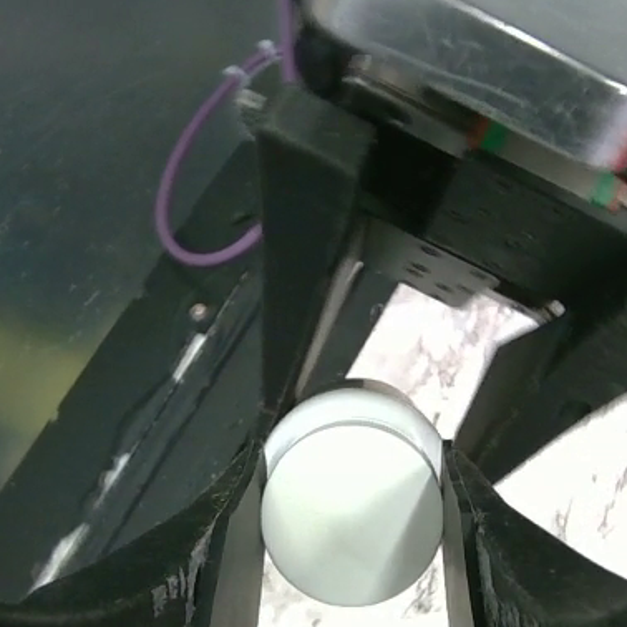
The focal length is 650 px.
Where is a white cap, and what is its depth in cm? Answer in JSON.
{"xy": [354, 513], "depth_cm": 13.7}
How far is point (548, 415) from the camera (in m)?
0.156
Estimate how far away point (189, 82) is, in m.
0.510
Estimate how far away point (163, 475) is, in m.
0.426
